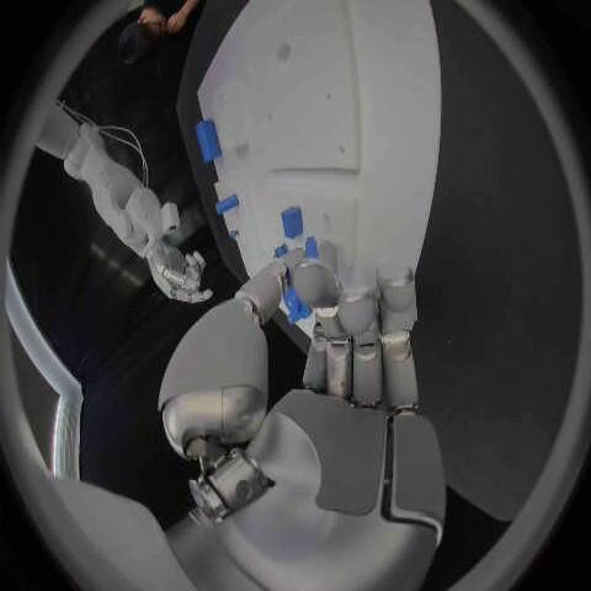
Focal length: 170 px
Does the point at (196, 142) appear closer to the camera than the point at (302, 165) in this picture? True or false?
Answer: False
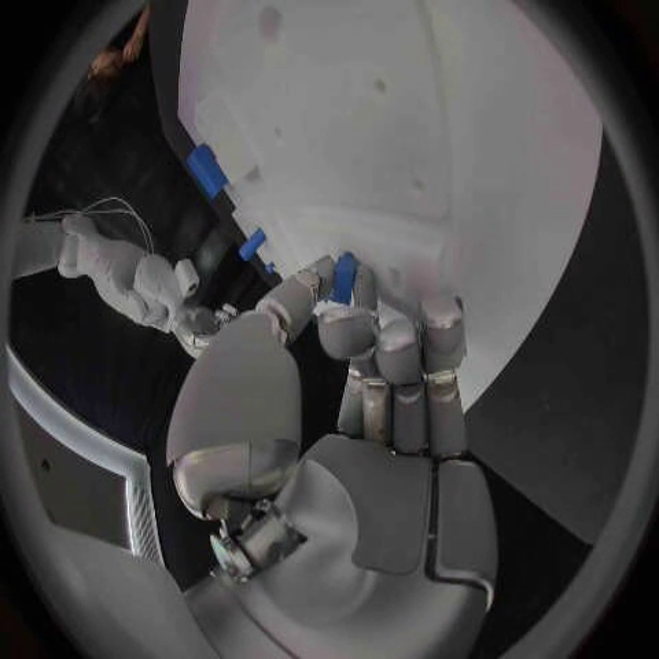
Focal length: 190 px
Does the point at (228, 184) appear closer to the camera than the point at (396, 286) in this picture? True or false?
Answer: False
